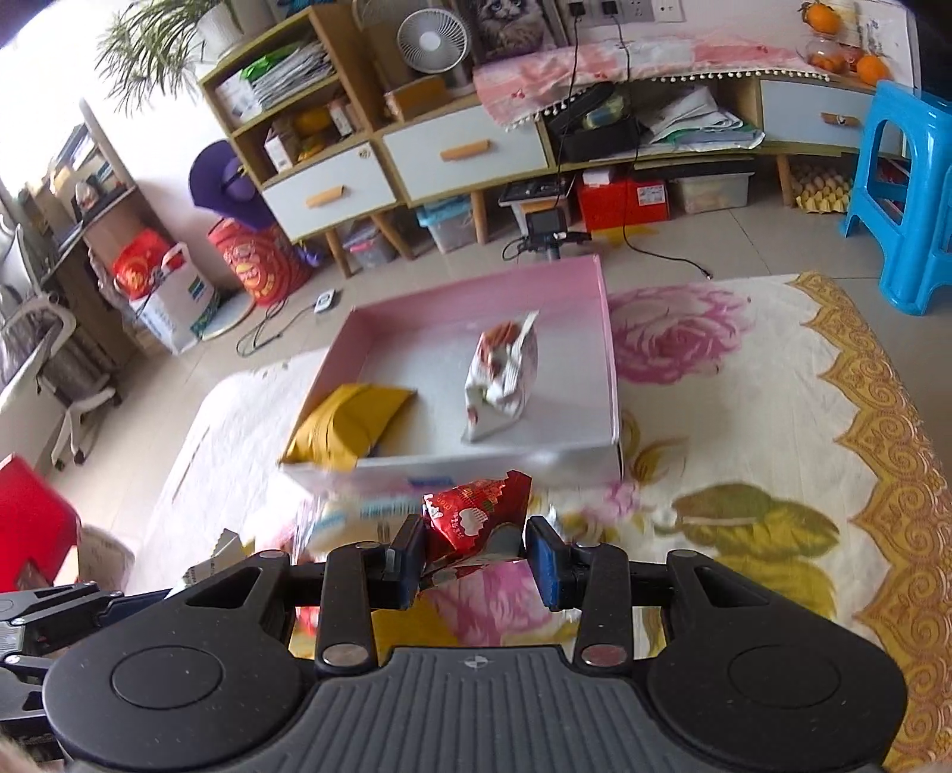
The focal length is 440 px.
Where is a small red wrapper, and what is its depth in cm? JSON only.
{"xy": [464, 516], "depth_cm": 12.4}
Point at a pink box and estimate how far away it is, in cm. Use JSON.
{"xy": [417, 342], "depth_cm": 43.0}
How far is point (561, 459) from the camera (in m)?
0.256
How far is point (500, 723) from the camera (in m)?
0.044
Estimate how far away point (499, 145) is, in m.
0.899
